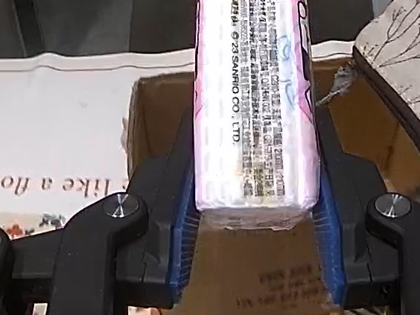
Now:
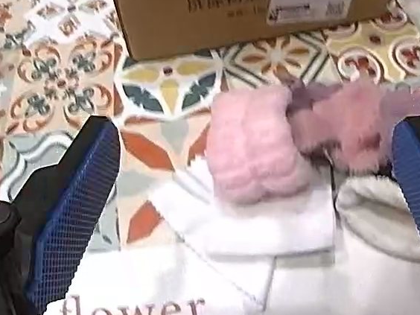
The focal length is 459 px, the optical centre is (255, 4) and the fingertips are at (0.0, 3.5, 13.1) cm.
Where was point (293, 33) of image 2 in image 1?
[348, 308]
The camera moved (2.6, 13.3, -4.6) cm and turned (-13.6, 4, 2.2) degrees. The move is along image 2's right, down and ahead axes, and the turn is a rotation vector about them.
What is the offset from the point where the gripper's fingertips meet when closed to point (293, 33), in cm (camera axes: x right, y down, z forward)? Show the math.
In image 1: (348, 308)
Lens distortion: too large to triangulate
Depth by eye ≈ 39.2 cm
Right of the camera = (x - centre x) × depth / focal length = (293 - 255) × 39.2 / 459 = 3.2 cm
Down from the camera = (y - centre y) × depth / focal length = (33 - 4) × 39.2 / 459 = 2.5 cm
Offset = (right, down, depth) - fingertips = (3.2, 2.5, 39.2) - (0.0, 3.5, 13.1) = (3.2, -1.0, 26.1) cm
Is that point where the fingertips would close? no
